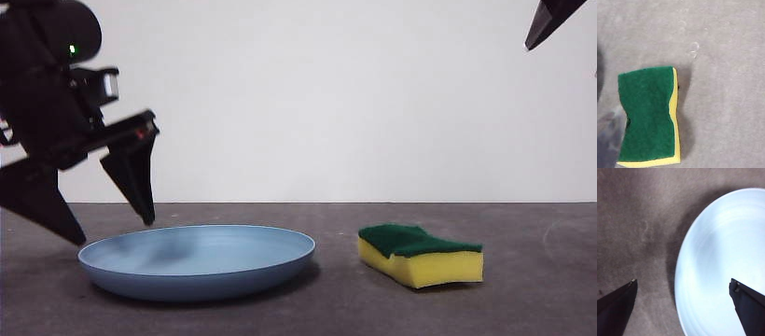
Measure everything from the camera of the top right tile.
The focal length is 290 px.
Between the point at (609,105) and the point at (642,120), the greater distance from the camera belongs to the point at (609,105).
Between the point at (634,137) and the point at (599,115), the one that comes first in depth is the point at (634,137).
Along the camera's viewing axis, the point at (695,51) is thirty-six centimetres out.
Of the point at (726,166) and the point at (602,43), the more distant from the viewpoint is the point at (602,43).
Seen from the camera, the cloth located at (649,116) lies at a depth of thirty-one centimetres.
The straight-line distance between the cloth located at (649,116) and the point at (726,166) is nine centimetres.
